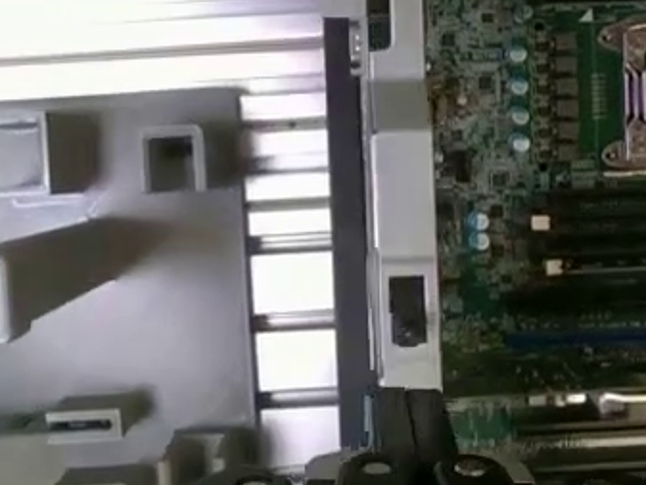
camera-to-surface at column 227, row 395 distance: 0.387 m
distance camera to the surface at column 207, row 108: 0.371 m
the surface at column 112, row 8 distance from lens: 0.373 m
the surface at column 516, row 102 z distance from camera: 0.350 m
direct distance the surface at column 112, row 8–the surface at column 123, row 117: 0.056 m
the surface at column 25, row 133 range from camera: 0.372 m
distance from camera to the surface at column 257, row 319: 0.387 m
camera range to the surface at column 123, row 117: 0.371 m
